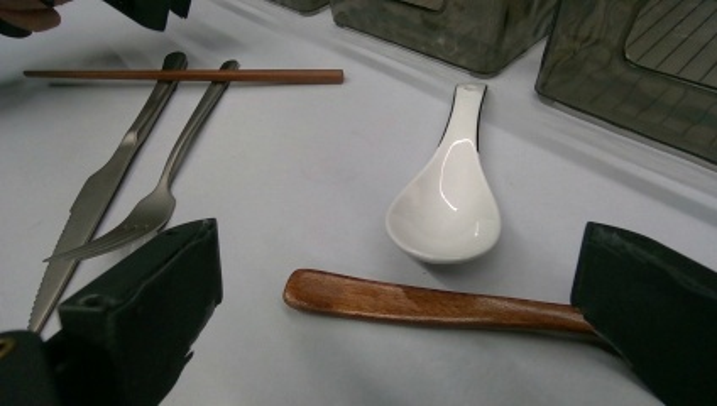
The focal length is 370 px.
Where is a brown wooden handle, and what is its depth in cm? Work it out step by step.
Pixel: (322, 291)
Edge pixels: (437, 324), (442, 291)
Span in pixels = √((442 − 437)² + (324 − 291)²) = 33 px
True span ≈ 1.2 cm
Distance from the camera = focal length × true span / span in pixels = 370 × 1.2 / 33 = 13.5 cm
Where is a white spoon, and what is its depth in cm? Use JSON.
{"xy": [443, 215], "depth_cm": 14.4}
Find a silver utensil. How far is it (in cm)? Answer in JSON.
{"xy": [151, 215], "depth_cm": 18.2}
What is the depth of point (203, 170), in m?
0.201
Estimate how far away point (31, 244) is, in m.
0.184
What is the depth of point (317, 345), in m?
0.129
